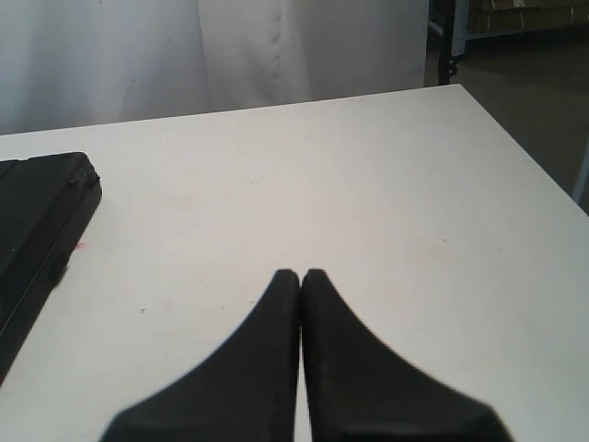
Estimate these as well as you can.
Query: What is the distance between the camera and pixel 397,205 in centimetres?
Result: 44.6 cm.
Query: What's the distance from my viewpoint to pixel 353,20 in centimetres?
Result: Pixel 353,20 sits about 81.3 cm away.
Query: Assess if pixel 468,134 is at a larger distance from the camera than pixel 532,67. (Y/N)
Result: N.
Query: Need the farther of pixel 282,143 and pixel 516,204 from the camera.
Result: Pixel 282,143 lies farther out.
